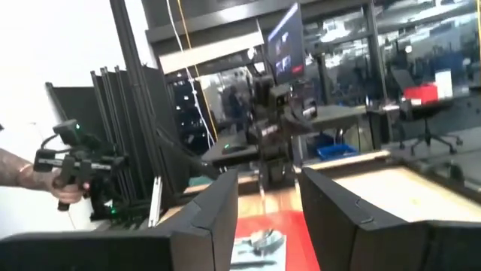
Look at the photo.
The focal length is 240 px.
The axial distance from the jaws to the tray located at x=289, y=241 is 270 mm.
Depth aside, aligning with the tray located at x=289, y=241 needs a move of 74 mm right and 296 mm down.
